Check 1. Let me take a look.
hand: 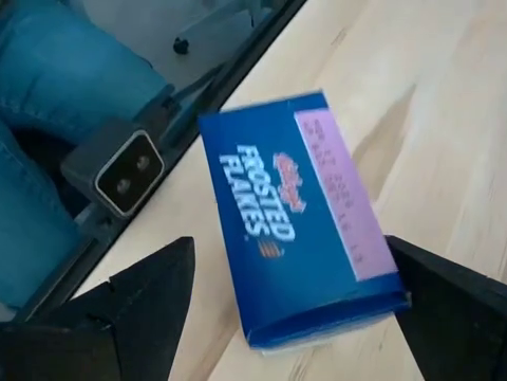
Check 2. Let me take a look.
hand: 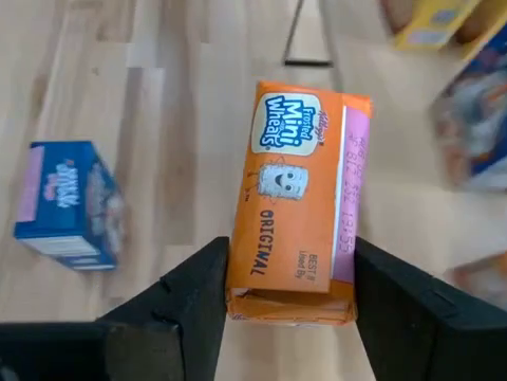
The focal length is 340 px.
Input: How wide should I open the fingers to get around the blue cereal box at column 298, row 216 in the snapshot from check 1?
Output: 41 mm
